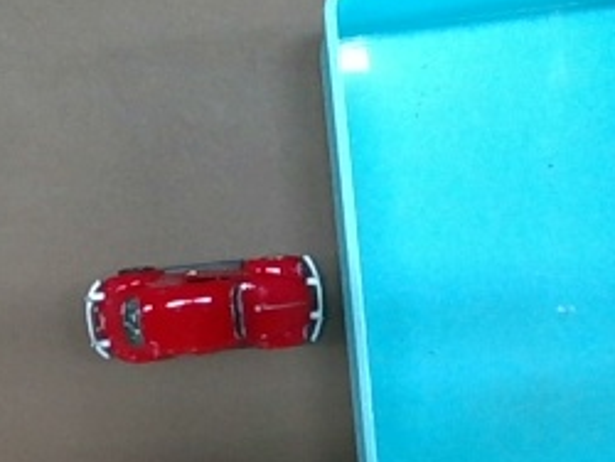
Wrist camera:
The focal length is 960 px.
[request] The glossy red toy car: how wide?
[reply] 4.3 centimeters
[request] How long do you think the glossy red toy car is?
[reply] 11.8 centimeters
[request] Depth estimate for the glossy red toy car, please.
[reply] 45.1 centimeters
